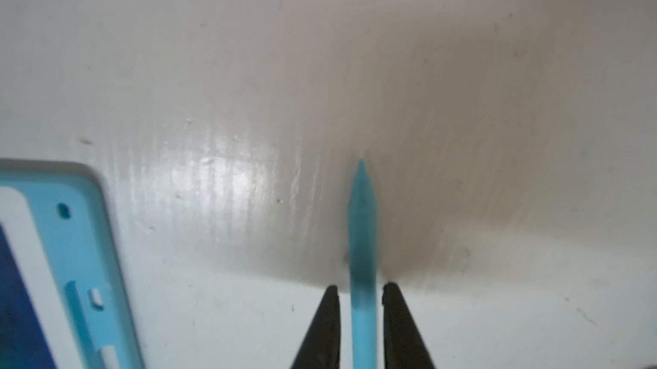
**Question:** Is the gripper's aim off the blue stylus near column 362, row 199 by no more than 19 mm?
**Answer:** no

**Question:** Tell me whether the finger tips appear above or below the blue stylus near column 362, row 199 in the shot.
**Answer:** below

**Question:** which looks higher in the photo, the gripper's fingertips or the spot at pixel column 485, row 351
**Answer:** the gripper's fingertips

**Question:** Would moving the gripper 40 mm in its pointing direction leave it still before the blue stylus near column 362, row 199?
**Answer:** no

